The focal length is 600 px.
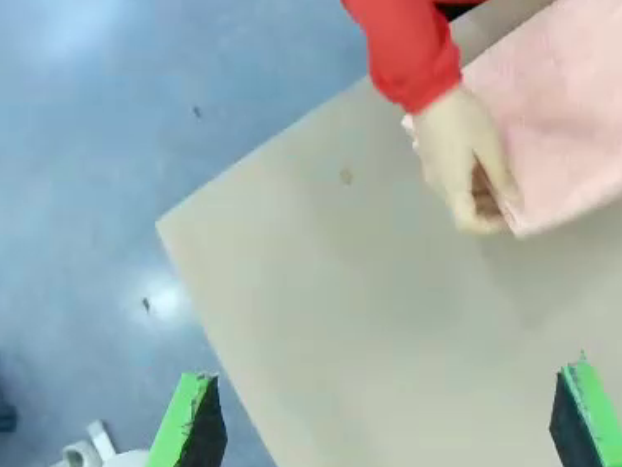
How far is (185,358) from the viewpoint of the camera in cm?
175.5

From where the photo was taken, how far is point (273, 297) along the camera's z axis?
742 mm

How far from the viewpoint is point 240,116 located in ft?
6.00

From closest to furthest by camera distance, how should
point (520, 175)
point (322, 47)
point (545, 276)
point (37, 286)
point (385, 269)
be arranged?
point (520, 175), point (545, 276), point (385, 269), point (322, 47), point (37, 286)

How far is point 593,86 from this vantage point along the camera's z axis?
2.044ft

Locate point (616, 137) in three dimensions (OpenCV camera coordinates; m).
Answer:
(0.330, -0.104, 0.586)

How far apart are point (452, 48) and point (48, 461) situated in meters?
1.97

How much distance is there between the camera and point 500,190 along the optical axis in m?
0.55

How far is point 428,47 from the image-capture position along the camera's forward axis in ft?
1.71

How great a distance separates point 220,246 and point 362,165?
21.2cm

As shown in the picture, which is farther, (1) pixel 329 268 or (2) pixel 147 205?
(2) pixel 147 205

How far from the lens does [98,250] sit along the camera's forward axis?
1.93 meters

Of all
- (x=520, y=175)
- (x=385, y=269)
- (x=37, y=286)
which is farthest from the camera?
(x=37, y=286)

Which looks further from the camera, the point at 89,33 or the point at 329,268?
the point at 89,33

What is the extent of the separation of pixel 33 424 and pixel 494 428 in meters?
1.82

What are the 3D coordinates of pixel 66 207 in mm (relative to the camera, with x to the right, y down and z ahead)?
(-867, -88, 2003)

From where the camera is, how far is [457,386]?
2.153 ft

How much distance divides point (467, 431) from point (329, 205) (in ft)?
1.05

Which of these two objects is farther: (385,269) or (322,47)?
(322,47)

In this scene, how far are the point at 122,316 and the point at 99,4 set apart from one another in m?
1.20

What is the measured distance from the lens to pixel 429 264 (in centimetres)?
69.0

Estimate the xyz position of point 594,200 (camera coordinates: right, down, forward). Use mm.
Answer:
(292, -33, 569)

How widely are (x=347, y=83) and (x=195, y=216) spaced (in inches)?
41.59
